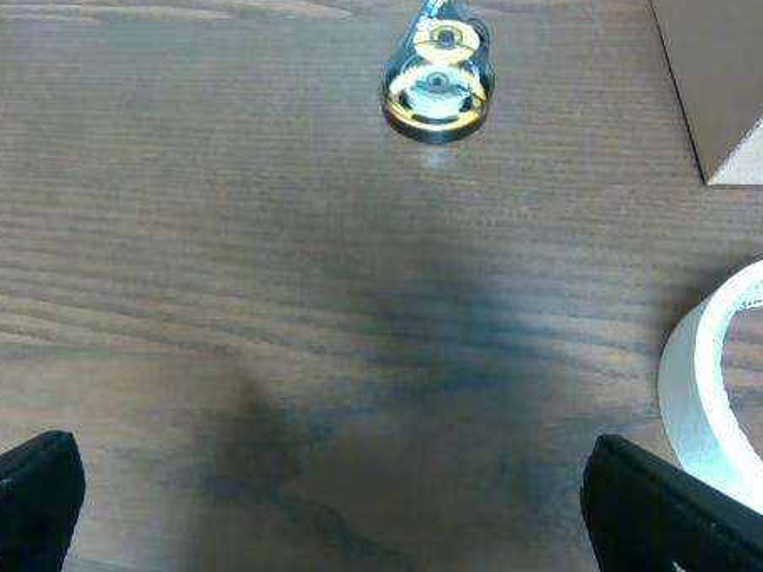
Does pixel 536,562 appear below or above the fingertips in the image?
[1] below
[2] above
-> [1] below
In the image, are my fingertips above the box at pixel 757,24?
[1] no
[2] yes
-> [1] no
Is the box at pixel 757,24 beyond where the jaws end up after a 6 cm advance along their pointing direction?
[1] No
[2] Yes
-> [2] Yes
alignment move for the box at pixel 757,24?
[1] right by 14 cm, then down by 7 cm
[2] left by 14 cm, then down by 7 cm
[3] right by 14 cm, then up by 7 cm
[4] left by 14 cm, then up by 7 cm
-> [3] right by 14 cm, then up by 7 cm
